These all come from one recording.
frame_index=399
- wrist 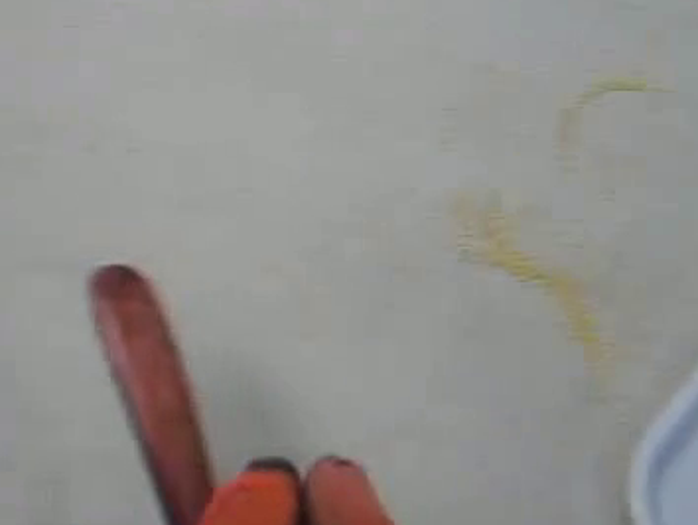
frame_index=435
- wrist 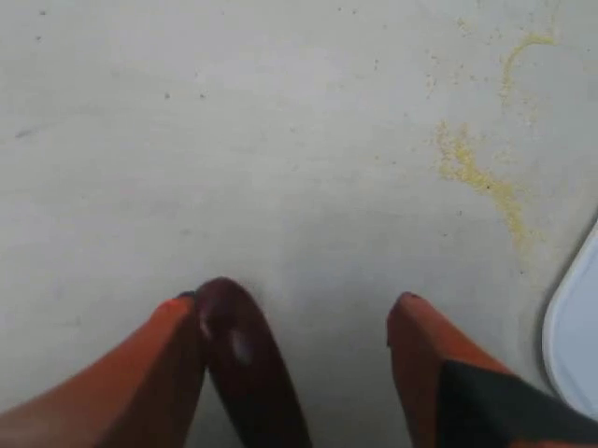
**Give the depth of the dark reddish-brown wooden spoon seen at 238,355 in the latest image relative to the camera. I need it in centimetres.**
11.7cm or so.

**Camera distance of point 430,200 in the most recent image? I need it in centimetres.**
It's 20.3cm away.

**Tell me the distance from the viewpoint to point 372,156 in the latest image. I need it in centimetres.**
The camera is 19.1cm from point 372,156 in the latest image.

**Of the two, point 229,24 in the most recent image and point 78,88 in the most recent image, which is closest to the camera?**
That would be point 78,88 in the most recent image.

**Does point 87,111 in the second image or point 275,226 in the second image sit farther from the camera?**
It's point 275,226 in the second image.

